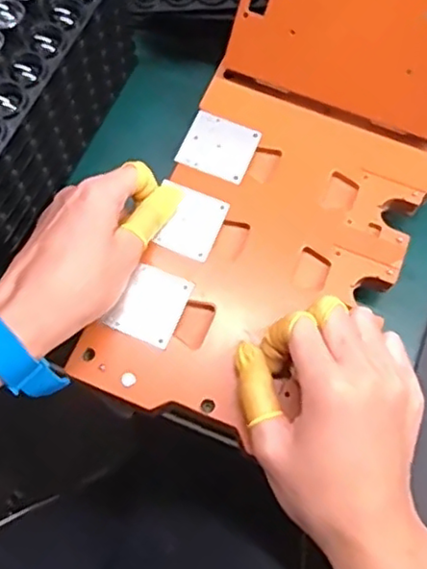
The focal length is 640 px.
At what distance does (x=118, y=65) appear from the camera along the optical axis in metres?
0.47

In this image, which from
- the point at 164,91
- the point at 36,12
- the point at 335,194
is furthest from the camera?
the point at 164,91

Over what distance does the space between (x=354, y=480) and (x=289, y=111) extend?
0.25m

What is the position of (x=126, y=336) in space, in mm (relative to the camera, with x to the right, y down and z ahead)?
(-52, 30, 389)

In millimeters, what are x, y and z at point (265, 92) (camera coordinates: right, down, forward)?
(37, -136, 445)

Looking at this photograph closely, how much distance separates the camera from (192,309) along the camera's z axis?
39.5 cm

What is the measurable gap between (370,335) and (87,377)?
0.536 ft

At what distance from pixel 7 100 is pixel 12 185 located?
5.0 cm

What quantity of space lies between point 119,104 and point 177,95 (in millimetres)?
45

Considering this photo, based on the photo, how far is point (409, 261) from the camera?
1.355 ft

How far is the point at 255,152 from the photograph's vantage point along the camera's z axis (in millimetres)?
433

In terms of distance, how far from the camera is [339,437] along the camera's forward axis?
33.0 centimetres

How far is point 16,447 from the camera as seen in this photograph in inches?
36.12

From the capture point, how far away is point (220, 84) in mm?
446

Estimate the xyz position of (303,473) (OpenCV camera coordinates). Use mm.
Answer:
(45, 93, 330)

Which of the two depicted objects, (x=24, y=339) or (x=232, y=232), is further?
(x=232, y=232)

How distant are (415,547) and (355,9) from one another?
1.031 ft

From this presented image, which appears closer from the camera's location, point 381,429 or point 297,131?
point 381,429

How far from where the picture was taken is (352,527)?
0.33 metres

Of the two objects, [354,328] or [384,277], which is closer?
[354,328]

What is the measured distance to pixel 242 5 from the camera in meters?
0.41

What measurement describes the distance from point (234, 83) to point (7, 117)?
0.17 metres

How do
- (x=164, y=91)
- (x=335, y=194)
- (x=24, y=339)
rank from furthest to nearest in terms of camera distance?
(x=164, y=91) → (x=335, y=194) → (x=24, y=339)
